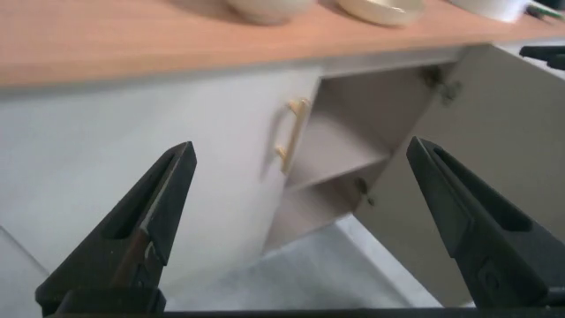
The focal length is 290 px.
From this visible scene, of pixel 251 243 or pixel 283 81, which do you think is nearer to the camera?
pixel 283 81

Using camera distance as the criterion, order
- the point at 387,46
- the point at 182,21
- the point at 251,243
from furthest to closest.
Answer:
the point at 251,243 → the point at 387,46 → the point at 182,21

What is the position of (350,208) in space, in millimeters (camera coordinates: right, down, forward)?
(236, 159, 986)

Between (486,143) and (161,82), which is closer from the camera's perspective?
(161,82)

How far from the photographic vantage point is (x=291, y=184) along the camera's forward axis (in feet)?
2.123

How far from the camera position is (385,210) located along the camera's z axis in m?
0.871

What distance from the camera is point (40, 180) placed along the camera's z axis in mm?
255

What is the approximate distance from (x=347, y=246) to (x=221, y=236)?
60.3 centimetres

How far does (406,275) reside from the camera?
1023 millimetres

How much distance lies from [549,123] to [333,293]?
27.91 inches

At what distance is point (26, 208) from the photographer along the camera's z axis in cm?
26.8

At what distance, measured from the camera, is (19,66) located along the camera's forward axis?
0.179 metres

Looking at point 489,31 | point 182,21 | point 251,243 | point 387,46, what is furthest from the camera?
point 251,243

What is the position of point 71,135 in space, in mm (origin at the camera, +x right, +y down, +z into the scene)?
(-177, -22, 240)

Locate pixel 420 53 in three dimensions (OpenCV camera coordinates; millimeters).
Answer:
(227, -178, 469)

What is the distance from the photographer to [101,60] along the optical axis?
0.199m

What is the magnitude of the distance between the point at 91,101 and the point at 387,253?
3.488 feet

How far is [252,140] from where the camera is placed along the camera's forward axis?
38.4 cm

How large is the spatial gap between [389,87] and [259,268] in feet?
2.165

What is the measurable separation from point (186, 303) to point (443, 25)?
876mm

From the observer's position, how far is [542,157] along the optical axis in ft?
1.756

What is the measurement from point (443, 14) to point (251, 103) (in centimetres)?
43.2
